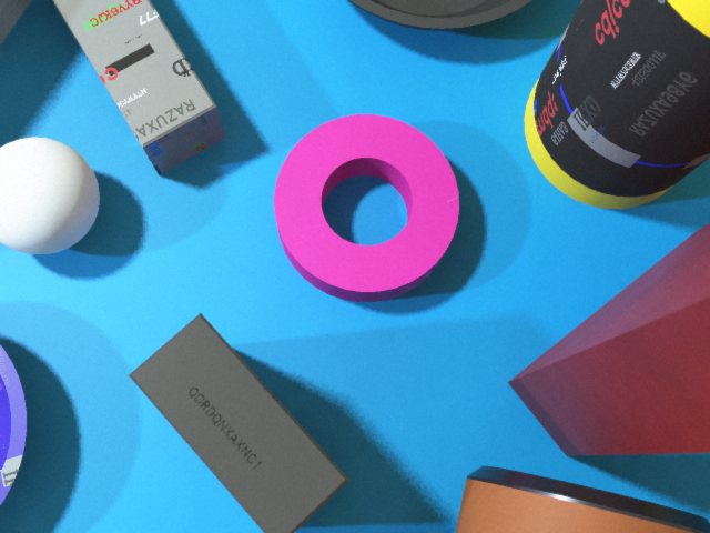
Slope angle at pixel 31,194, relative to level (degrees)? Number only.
21
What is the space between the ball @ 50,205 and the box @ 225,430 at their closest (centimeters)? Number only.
5.9
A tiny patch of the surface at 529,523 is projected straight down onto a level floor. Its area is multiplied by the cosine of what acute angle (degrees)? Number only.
40
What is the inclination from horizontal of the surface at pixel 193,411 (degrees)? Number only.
0
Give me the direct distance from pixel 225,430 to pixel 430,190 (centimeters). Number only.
11.6
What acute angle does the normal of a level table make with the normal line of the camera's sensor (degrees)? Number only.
13
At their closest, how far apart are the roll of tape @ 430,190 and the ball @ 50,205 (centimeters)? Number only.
6.0
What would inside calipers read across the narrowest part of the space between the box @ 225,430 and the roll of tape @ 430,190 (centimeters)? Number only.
3.6
